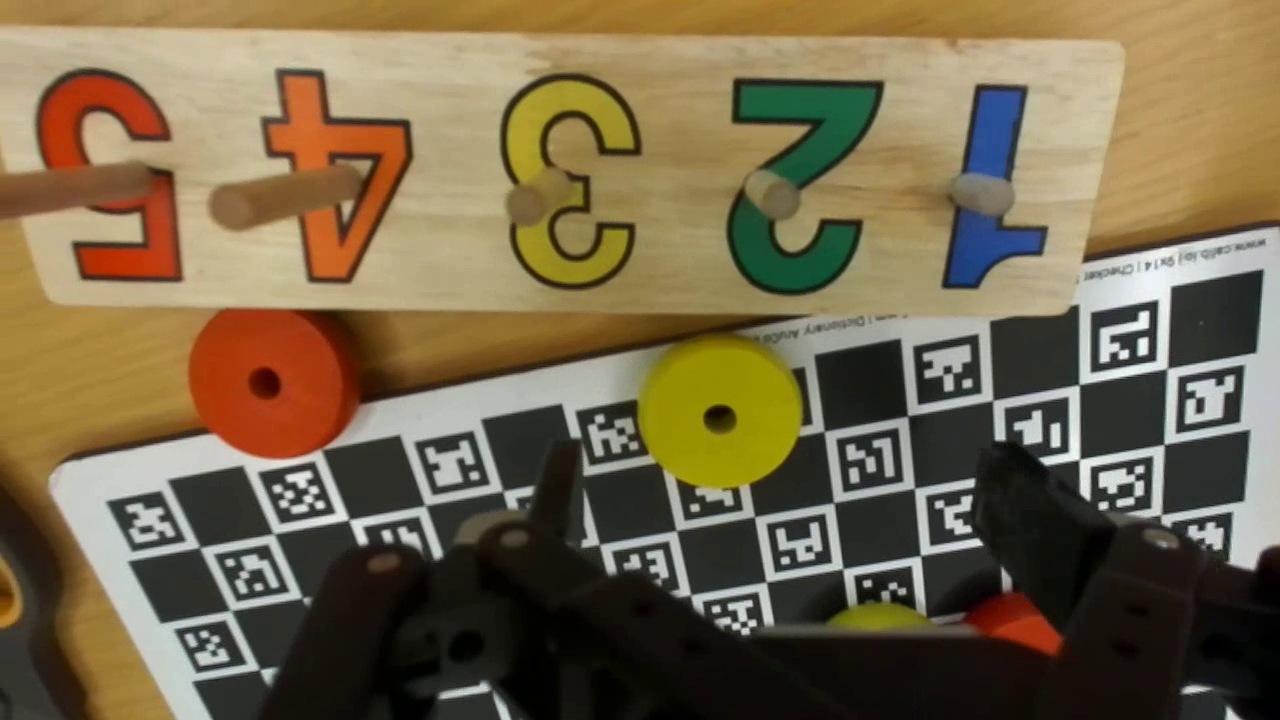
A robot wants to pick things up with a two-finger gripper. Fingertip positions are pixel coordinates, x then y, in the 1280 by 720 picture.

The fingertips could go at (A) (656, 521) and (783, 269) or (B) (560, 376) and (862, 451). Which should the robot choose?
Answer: B

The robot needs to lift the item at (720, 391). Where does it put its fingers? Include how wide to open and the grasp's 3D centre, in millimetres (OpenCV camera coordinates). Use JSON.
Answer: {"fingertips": [[597, 433], [842, 375]], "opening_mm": 58, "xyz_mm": [17, 9, 170]}

